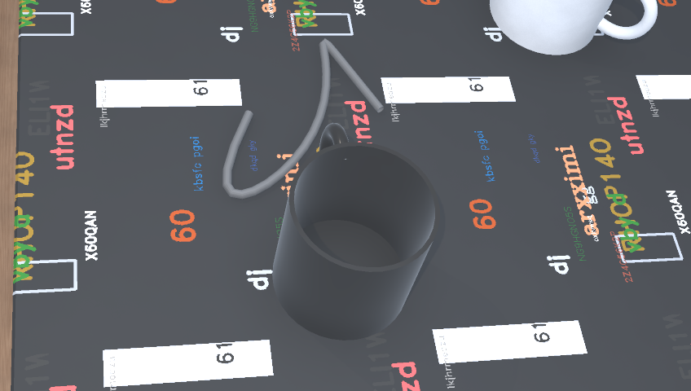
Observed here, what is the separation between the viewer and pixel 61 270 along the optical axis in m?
0.681

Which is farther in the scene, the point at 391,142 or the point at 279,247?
the point at 391,142

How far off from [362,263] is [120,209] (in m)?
0.166

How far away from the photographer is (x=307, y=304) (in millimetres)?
662

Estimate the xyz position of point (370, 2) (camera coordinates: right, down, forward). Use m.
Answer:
(0.020, -0.154, 0.853)

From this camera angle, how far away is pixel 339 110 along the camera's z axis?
789 millimetres

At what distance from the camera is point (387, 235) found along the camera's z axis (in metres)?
0.725

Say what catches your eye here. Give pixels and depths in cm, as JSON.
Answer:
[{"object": "mug", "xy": [355, 227], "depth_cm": 73.1}]

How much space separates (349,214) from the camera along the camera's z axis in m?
0.726

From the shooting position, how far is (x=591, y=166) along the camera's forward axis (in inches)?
31.47

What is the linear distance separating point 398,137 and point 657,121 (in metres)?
0.212

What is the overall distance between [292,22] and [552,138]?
220 millimetres

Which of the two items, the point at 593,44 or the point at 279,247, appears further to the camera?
the point at 593,44

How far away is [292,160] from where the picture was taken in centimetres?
75.0

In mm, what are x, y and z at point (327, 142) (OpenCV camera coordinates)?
(-12, -35, 703)

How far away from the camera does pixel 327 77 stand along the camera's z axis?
79.6 cm

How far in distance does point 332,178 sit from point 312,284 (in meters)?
0.078

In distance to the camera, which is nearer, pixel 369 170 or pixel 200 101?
pixel 369 170
